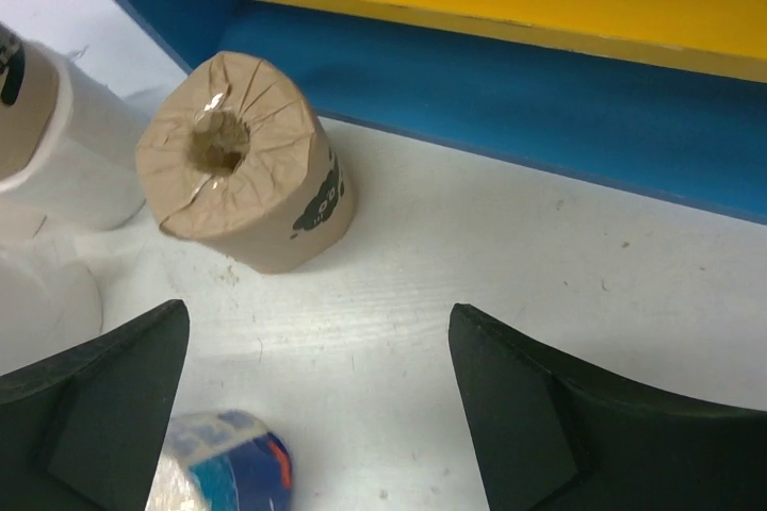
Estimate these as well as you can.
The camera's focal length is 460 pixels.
Q: Treating the picture as a map oriented with north at the top, which is further south: the blue-and-white plastic-wrapped paper towel roll at (225, 465) or the brown-paper-wrapped roll at (249, 191)?
A. the blue-and-white plastic-wrapped paper towel roll B. the brown-paper-wrapped roll
A: A
Q: In pixel coordinates where y counts downward from the top row, which of the brown-paper-wrapped roll at (249, 191) or the blue-and-white plastic-wrapped paper towel roll at (225, 465) has the smaller y value?
A. the blue-and-white plastic-wrapped paper towel roll B. the brown-paper-wrapped roll
A: B
